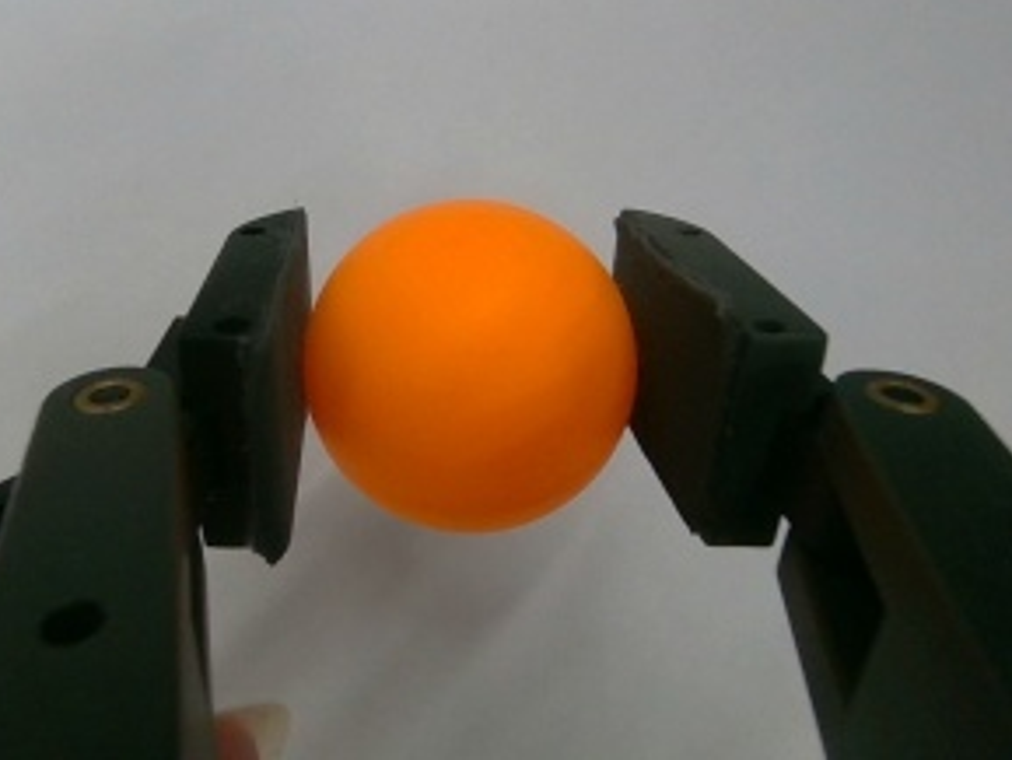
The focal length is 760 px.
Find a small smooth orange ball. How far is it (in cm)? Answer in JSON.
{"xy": [467, 334], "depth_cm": 9.5}
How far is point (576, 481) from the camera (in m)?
0.102
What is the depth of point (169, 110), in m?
0.164
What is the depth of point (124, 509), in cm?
6.3
